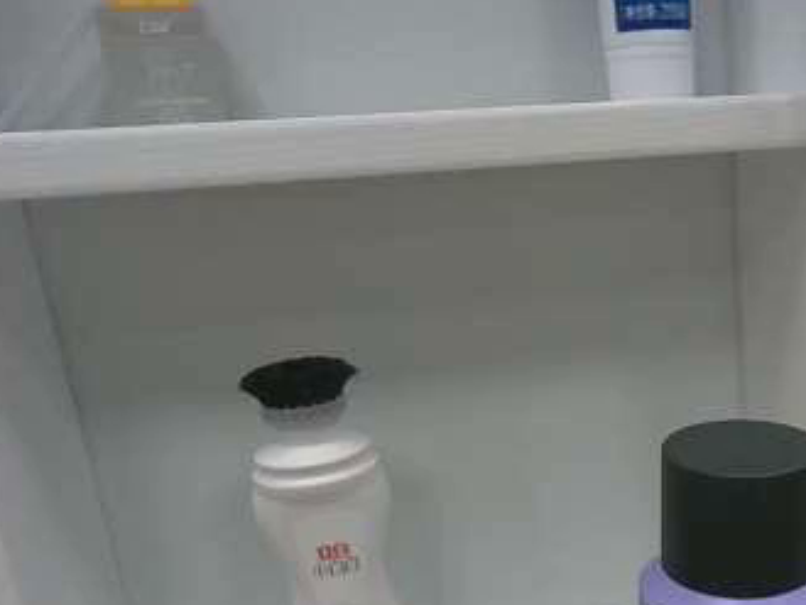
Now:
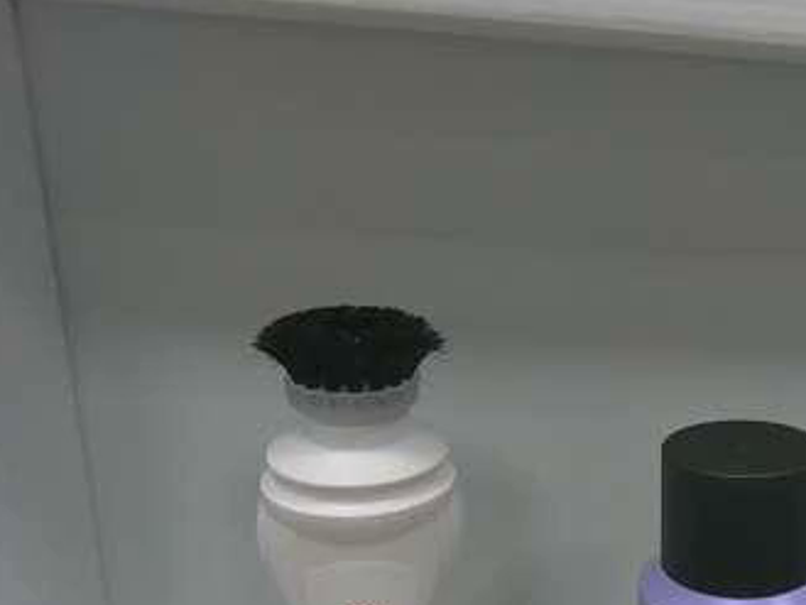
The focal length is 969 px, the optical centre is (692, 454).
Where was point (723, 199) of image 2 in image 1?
[529, 255]
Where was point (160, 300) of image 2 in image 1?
[147, 384]
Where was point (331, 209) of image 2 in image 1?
[261, 303]
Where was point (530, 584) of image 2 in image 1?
[442, 547]
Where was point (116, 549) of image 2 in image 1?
[135, 570]
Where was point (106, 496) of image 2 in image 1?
[124, 531]
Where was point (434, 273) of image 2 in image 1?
[339, 335]
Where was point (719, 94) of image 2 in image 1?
[513, 187]
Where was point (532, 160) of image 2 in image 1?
[394, 249]
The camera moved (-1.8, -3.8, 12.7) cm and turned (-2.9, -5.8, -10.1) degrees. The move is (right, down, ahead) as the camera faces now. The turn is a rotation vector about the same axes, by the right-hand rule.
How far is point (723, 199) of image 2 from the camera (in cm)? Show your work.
Same point in image 1: (529, 255)
Lens distortion: small
Without the rotation = (529, 255) rotated by (2.9, 5.8, 10.1) degrees = (668, 189)
Parallax in x = 668 - 723 = -55 px
Pixels from centre = 668 - 692 = -24 px
Depth = (focal length × move right - pixels from centre × move ahead) / parallax = (969 × (-1.8) - (-24) × 12.7) / (-55) = (-1744.2 - (-304.8)) / (-55) = -1439.4 / (-55) = 26.2 cm
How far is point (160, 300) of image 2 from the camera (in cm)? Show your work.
Same point in image 1: (147, 384)
Lens distortion: small
Without the rotation = (147, 384) rotated by (2.9, 5.8, 10.1) degrees = (289, 257)
Parallax in x = 289 - 160 = 129 px
Pixels from centre = 289 - 692 = -403 px
Depth = (focal length × move right - pixels from centre × move ahead) / parallax = (969 × (-1.8) - (-403) × 12.7) / 129 = (-1744.2 - (-5118.1)) / 129 = 3373.9 / 129 = 26.2 cm
